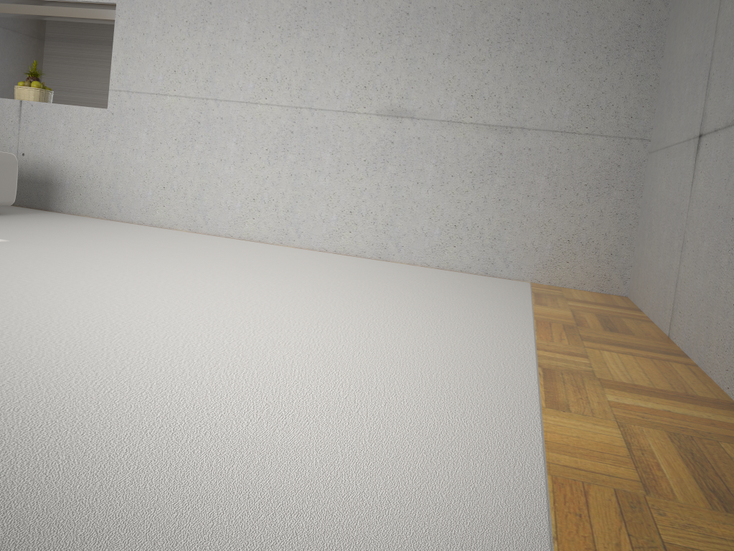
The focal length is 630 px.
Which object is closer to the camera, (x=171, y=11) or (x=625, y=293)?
(x=625, y=293)

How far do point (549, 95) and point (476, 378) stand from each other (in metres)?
3.19

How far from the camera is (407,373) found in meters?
2.27

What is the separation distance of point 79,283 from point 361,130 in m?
2.78

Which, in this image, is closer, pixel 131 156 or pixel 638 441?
pixel 638 441

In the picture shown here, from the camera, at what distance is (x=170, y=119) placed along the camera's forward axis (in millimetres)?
5563

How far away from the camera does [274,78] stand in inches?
208

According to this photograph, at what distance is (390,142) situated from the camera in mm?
5116

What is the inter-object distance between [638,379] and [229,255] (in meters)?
2.93

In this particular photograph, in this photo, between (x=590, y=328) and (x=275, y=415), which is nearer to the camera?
(x=275, y=415)

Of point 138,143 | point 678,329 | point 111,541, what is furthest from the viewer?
point 138,143

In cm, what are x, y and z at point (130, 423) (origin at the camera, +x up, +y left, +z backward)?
(-36, 58, -160)

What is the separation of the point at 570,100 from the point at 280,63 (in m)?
2.39

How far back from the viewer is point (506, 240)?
499 centimetres

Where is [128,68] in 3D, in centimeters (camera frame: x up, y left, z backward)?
(187, 216, -560)

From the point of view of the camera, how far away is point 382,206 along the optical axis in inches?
205

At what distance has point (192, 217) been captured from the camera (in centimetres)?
562

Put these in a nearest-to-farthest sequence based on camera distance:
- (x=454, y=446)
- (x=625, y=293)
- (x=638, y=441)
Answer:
1. (x=454, y=446)
2. (x=638, y=441)
3. (x=625, y=293)

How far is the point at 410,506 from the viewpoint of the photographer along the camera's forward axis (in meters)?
1.36

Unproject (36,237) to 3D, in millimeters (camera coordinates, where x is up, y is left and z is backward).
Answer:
(264, 2258, -4331)

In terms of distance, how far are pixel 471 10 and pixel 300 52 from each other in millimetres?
1436

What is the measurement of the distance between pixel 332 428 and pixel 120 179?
4760 mm

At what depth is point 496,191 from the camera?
496cm
